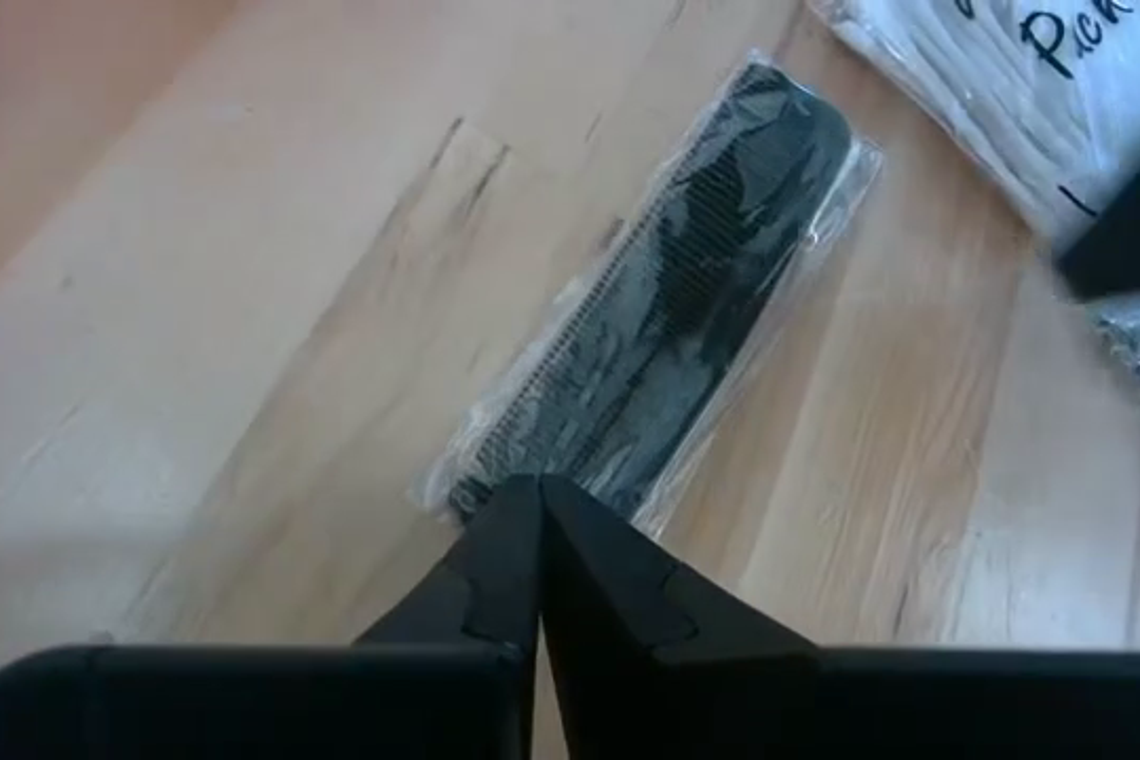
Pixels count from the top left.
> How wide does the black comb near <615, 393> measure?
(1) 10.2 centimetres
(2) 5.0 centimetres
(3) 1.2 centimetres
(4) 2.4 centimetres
4
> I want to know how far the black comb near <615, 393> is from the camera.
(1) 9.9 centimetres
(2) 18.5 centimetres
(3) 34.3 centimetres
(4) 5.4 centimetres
1
